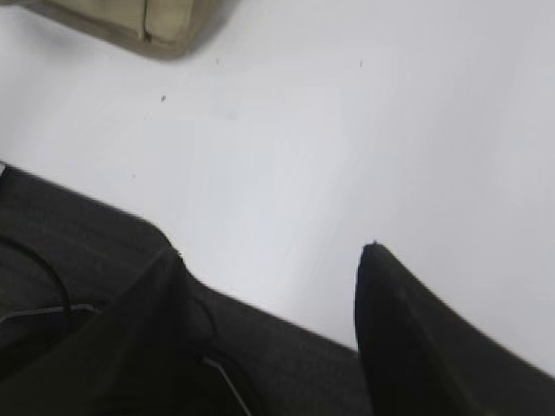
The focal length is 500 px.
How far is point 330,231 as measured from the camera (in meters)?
0.33

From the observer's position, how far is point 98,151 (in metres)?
0.35

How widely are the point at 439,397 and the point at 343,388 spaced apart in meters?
1.12

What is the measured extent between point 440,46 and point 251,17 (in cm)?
14.0

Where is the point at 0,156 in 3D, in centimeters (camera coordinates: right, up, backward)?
(-19.3, 3.6, -35.2)

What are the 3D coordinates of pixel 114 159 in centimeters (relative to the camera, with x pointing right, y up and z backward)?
(-11.3, 3.4, -35.0)

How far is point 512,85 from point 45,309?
1215 millimetres

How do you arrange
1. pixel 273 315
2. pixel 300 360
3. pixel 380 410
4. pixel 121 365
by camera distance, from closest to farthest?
pixel 121 365
pixel 380 410
pixel 273 315
pixel 300 360

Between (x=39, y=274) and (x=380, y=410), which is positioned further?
(x=39, y=274)

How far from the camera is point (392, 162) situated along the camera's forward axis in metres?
0.34

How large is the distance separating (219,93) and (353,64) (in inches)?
3.92

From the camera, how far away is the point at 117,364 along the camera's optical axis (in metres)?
0.07

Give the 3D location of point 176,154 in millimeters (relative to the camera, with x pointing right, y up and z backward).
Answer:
(-70, 38, -349)

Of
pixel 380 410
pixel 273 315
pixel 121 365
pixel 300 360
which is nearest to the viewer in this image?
pixel 121 365

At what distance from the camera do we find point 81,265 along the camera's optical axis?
127.0 centimetres

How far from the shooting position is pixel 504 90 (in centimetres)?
35.1

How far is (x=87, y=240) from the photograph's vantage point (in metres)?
1.28

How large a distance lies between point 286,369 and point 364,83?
90.3cm

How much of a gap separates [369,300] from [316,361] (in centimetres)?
108.2

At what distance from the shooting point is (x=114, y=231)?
128.3cm

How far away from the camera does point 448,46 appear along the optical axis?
1.182ft

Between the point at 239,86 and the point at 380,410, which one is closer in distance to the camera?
the point at 380,410
